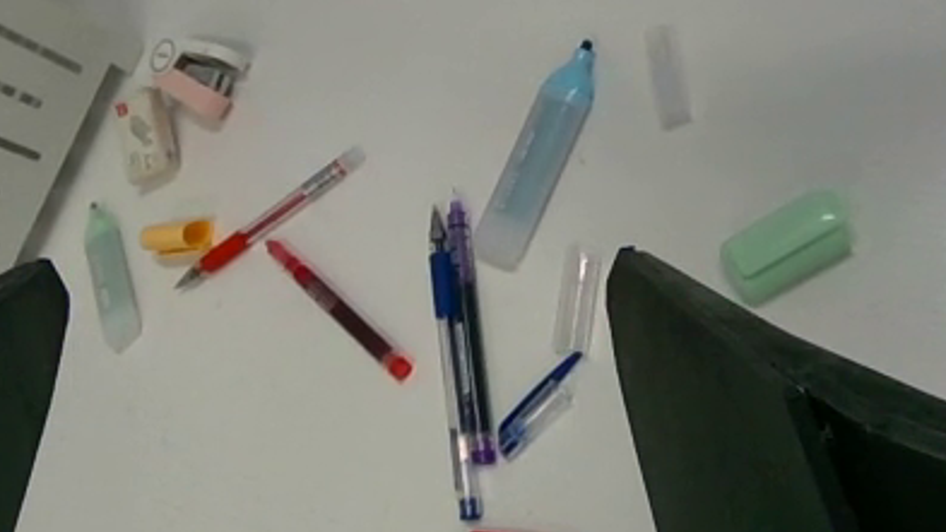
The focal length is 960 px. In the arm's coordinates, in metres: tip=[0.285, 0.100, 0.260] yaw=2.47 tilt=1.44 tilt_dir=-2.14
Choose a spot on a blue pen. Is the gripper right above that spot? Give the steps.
Blue pen: pixel (547, 398)
Going straight down, the gripper lands at: (781, 496)
Error right in the picture ≈ -0.080 m
Error up in the picture ≈ 0.045 m
Picture right, in the arm's axes = (cos(yaw), sin(yaw)) = (cos(2.47), sin(2.47)) = (-0.783, 0.622)
Picture up, in the arm's axes = (-sin(yaw), cos(yaw)) = (-0.622, -0.783)
Move = error right × picture right + error up × picture up = -0.080 × (-0.783, 0.622) + 0.045 × (-0.622, -0.783) = (0.035, -0.085) m
Goal = tip + move = (0.285, 0.100) + (0.035, -0.085) = (0.320, 0.015) m
Distance to move = √(0.035² + (-0.085)²) = 0.092 m
Lined up (within 0.02 m)? 0.092 ≥ 0.02, so no
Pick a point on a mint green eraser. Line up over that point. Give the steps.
Mint green eraser: pixel (793, 241)
Going straight down, the gripper lands at: (781, 496)
Error right in the picture ≈ 0.027 m
Error up in the picture ≈ 0.077 m
Picture right, in the arm's axes = (cos(yaw), sin(yaw)) = (cos(2.47), sin(2.47)) = (-0.783, 0.622)
Picture up, in the arm's axes = (-sin(yaw), cos(yaw)) = (-0.622, -0.783)
Move = error right × picture right + error up × picture up = 0.027 × (-0.783, 0.622) + 0.077 × (-0.622, -0.783) = (-0.069, -0.043) m
Goal = tip + move = (0.285, 0.100) + (-0.069, -0.043) = (0.216, 0.057) m
Distance to move = √((-0.069)² + (-0.043)²) = 0.081 m
Already lined up (within 0.02 m)? 0.081 ≥ 0.02, so no
